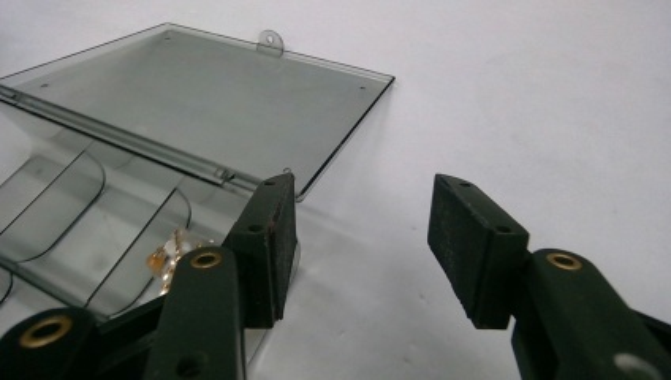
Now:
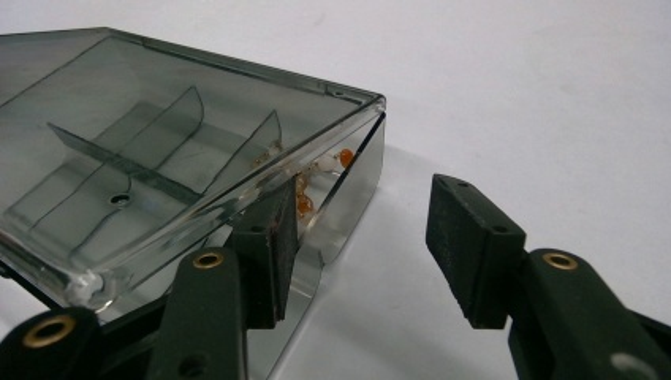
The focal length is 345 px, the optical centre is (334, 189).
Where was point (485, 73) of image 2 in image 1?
[430, 116]
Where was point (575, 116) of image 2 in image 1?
[523, 175]
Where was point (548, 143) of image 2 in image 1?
hidden
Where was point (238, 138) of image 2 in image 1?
[147, 205]
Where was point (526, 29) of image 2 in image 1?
[480, 56]
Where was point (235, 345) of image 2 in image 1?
on the gripper
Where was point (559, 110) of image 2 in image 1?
[507, 166]
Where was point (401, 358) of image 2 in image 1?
out of view
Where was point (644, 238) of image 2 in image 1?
hidden
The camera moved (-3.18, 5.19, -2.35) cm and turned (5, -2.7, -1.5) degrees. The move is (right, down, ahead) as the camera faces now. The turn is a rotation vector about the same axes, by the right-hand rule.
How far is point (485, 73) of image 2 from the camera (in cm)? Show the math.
In image 1: (430, 116)
Lens distortion: small
Without the rotation = (430, 116) rotated by (-5, 2.7, 1.5) degrees = (448, 149)
Disparity in y = 149 - 73 = 76 px
Pixels from centre = 149 - 189 = -40 px
Depth = (focal length * move down - pixels from centre * move ahead) / disparity = (345 * 5.19 - (-40) * (-2.35)) / 76 = (1790.55 - 94) / 76 = 1696.55 / 76 = 22.3 cm
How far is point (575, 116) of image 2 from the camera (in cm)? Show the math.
In image 1: (523, 175)
Lens distortion: small
Without the rotation = (523, 175) rotated by (-5, 2.7, 1.5) degrees = (545, 210)
Disparity in y = 210 - 116 = 94 px
Pixels from centre = 210 - 189 = 21 px
Depth = (focal length * move down - pixels from centre * move ahead) / disparity = (345 * 5.19 - 21 * (-2.35)) / 94 = (1790.55 - (-49.35)) / 94 = 1839.9 / 94 = 19.6 cm
